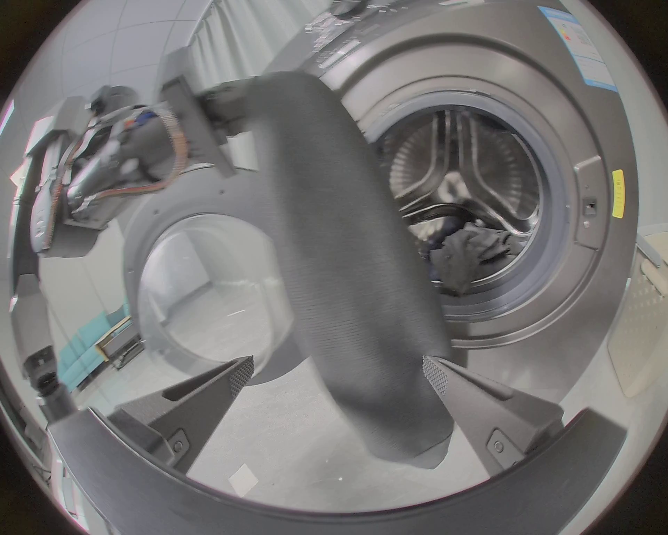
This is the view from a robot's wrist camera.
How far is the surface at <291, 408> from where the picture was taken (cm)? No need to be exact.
51
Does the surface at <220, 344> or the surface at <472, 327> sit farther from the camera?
surface at <220, 344>
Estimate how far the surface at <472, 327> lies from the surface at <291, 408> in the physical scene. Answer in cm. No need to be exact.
59
